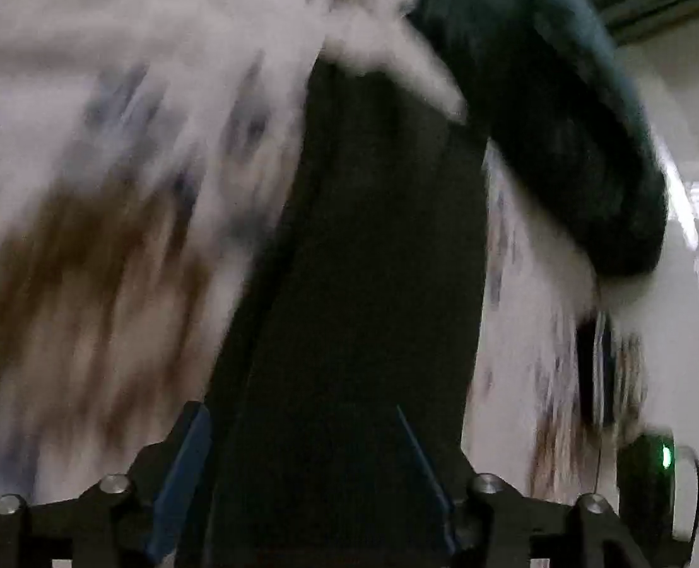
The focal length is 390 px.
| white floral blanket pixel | (11,193) |
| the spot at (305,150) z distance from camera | 287 millimeters. |
